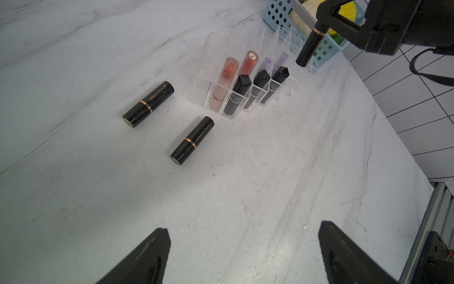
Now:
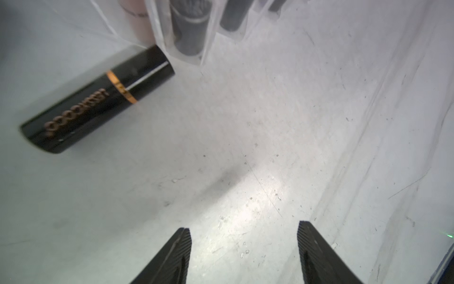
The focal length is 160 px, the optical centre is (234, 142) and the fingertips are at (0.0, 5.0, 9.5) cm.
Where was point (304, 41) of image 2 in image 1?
[277, 115]
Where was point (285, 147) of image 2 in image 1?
[270, 160]
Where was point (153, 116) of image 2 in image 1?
[212, 136]
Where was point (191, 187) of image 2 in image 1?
[225, 169]
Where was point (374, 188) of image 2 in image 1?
[328, 195]
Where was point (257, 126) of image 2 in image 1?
[256, 147]
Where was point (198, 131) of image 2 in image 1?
[230, 145]
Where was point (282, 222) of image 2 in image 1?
[271, 201]
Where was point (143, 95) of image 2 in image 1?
[210, 129]
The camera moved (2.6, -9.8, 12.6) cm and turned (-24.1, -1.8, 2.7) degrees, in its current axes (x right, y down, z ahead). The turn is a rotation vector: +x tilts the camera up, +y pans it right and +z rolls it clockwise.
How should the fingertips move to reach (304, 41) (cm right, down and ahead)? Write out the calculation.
Match in image 1: (277, 115)
Lens distortion: small, but non-square pixels can throw off triangulation
Depth ≈ 14.7 cm
Right of the camera ≈ 6.4 cm
Down from the camera ≈ -8.7 cm
From the fingertips = (right, down, depth) − fingertips = (6.4, -8.7, 14.7) − (0.0, 5.0, 9.5) = (6.4, -13.7, 5.2) cm
Would closing now pinch that exact spot? no
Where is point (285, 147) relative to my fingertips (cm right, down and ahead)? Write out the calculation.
Match in image 1: (270, 160)
Lens distortion: small
Corrected for the turn = (270, 160) rotated by (24.1, 1.8, -2.7) degrees = (276, 89)
Shift in y = 89 − 147 = -58 px
Pixels from centre = 89 − 142 = -53 px
Depth = (focal length × move down − pixels from centre × move ahead) / shift = (160 × (-9.8) − (-53) × 12.6) / (-58) = (-1568 − (-667.8)) / (-58) = -900.2 / (-58) = 15.5 cm
Right of the camera = (x − centre x) × depth / focal length = (285 − 234) × 15.5 / 160 = 4.9 cm
Down from the camera = (y − centre y) × depth / focal length = (147 − 142) × 15.5 / 160 = 0.5 cm
From the fingertips = (right, down, depth) − fingertips = (4.9, 0.5, 15.5) − (0.0, 5.0, 9.5) = (4.9, -4.5, 6.0) cm
Would closing now pinch that exact spot? no
